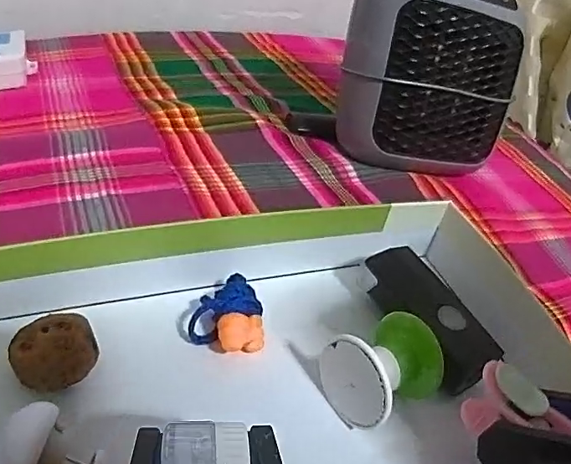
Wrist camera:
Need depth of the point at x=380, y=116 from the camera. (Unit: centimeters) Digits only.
29.0
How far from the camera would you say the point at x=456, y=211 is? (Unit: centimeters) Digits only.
23.3
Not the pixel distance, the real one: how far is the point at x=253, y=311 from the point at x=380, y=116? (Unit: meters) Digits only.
0.159
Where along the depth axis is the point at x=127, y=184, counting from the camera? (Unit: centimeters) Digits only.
25.5
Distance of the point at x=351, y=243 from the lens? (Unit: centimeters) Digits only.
22.6
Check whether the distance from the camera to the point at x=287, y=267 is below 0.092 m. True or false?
False
